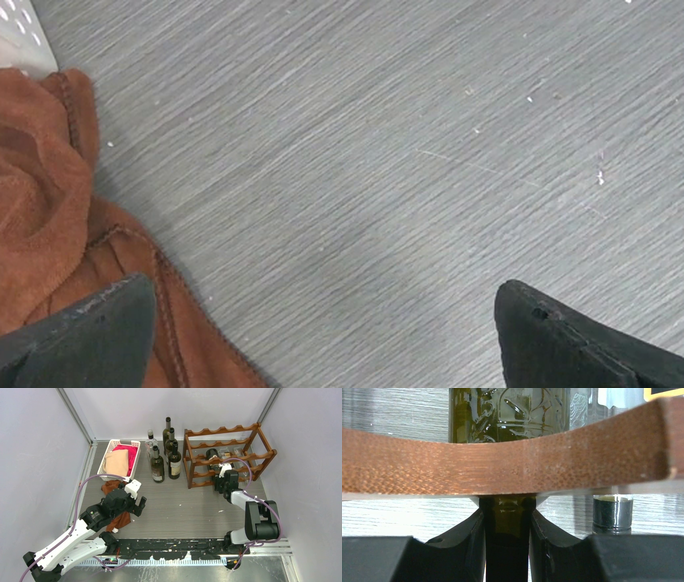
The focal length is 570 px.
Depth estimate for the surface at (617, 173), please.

31.3 cm.

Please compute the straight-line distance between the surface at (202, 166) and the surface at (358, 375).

14.6 cm.

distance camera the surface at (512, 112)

32.1 cm.

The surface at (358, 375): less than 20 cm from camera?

No.

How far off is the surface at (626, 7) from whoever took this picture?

32.5 cm.

